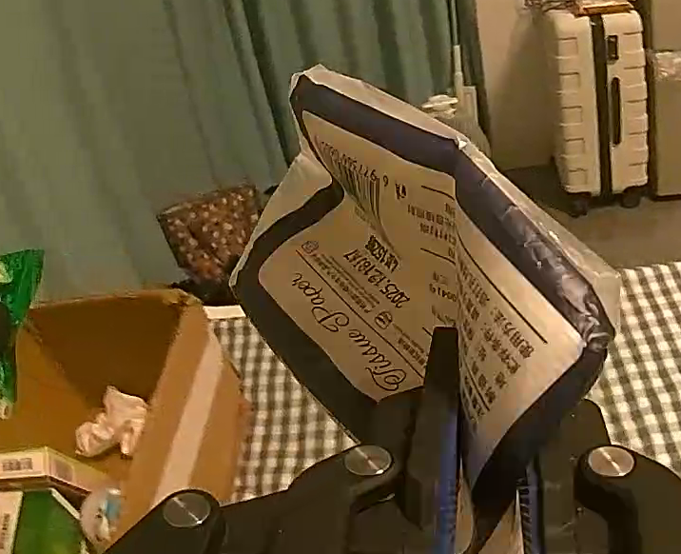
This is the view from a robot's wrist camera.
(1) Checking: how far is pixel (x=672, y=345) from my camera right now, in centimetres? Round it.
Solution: Approximately 46 cm.
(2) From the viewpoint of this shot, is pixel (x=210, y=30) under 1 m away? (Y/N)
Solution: N
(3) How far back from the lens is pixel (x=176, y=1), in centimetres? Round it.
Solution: I'd estimate 168 cm.
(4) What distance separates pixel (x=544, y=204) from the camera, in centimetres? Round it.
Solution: About 179 cm.
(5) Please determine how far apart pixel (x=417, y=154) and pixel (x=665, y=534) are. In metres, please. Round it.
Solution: Roughly 0.08 m.
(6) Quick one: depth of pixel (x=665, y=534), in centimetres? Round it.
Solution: That's 6 cm.
